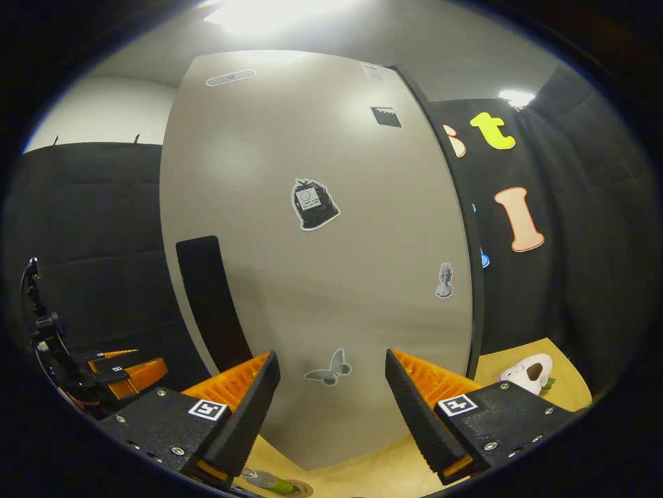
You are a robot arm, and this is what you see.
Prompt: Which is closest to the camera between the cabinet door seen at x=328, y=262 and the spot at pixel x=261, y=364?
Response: The spot at pixel x=261, y=364

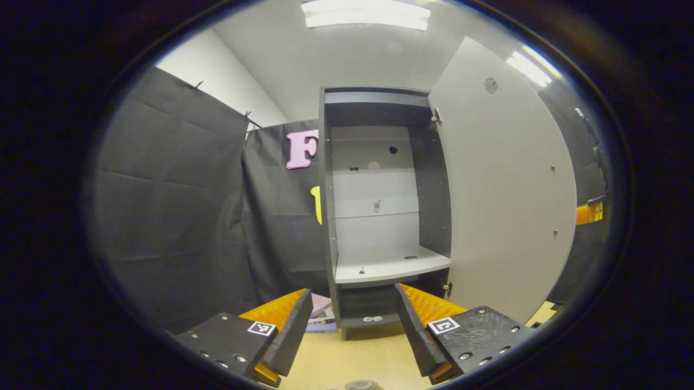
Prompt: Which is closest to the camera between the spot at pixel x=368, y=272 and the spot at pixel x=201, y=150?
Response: The spot at pixel x=368, y=272

